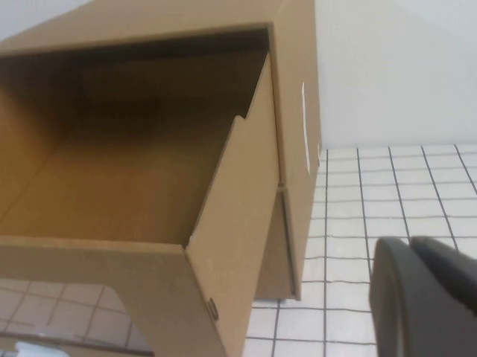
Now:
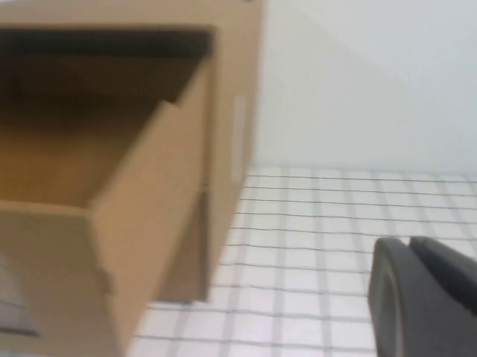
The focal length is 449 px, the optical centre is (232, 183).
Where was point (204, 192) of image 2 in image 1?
[281, 192]
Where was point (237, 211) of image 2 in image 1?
[315, 200]
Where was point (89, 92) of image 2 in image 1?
[159, 98]
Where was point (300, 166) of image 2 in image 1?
[374, 146]
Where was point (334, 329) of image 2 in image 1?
hidden
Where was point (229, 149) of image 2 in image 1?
[301, 143]
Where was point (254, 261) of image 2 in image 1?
[336, 252]
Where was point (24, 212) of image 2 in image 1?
[126, 250]
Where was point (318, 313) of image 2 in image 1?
hidden
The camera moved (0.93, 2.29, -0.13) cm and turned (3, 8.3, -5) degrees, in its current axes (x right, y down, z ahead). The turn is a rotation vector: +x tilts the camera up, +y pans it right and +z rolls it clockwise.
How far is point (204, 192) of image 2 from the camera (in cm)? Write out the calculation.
In image 1: (281, 192)
Lens distortion: small
Corrected for the turn = (281, 192) rotated by (-3, -8.3, 5) degrees = (214, 217)
Parallax in y = 217 - 192 = 25 px
Pixels from centre = 217 - 183 = 34 px
Depth = (focal length × move down - pixels from centre × move ahead) / parallax = (449 × 2.29 - 34 × (-0.13)) / 25 = (1028.21 - (-4.42)) / 25 = 1032.63 / 25 = 41.3 cm
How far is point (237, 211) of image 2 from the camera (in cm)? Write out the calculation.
In image 1: (315, 200)
Lens distortion: small
Corrected for the turn = (315, 200) rotated by (-3, -8.3, 5) degrees = (247, 227)
Parallax in y = 227 - 211 = 16 px
Pixels from centre = 227 - 183 = 44 px
Depth = (focal length × move down - pixels from centre × move ahead) / parallax = (449 × 2.29 - 44 × (-0.13)) / 16 = (1028.21 - (-5.72)) / 16 = 1033.93 / 16 = 64.6 cm
